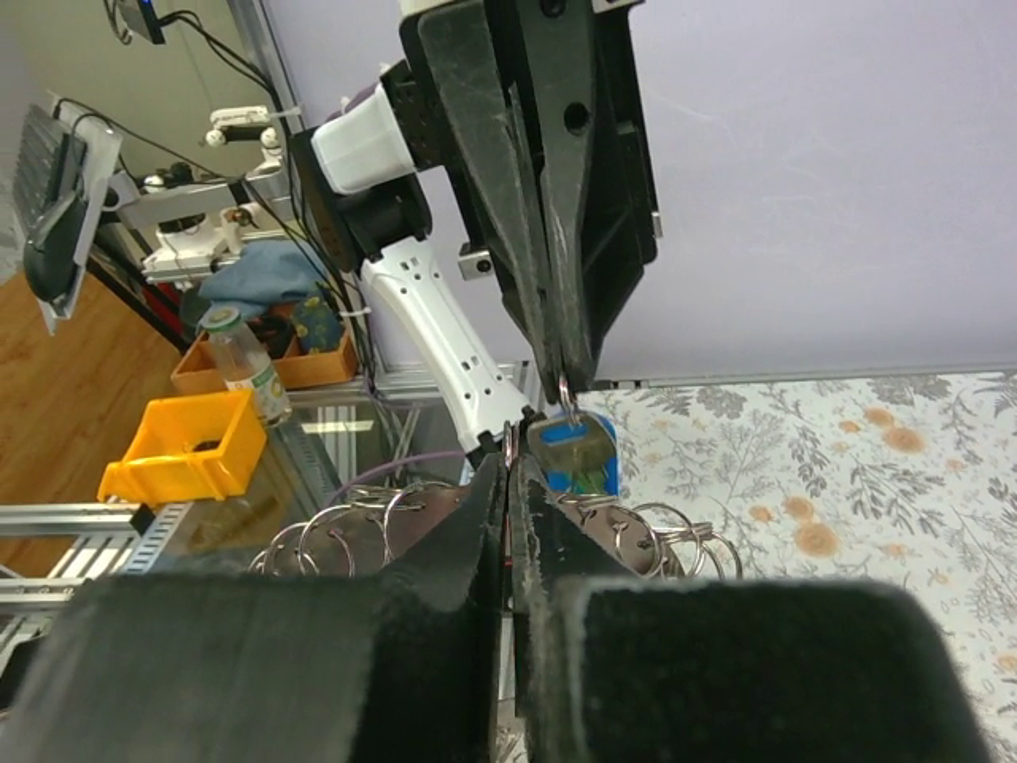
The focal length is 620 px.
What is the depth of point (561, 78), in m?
0.182
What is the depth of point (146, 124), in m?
2.265
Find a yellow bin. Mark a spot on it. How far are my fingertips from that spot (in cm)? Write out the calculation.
Where the fingertips would meet: pixel (511, 466), depth ≈ 14.9 cm
Yellow bin: pixel (193, 433), depth ≈ 82.0 cm
Forward = object depth - fingertip depth = 82.0 - 14.9 = 67.1 cm
Right of the fingertips ≈ -42.5 cm
Down from the fingertips ≈ 4.1 cm
Distance = sqrt(forward^2 + right^2 + down^2) = sqrt(67.1^2 + (-42.5)^2 + 4.1^2) = 79.5 cm
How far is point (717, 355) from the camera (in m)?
0.848
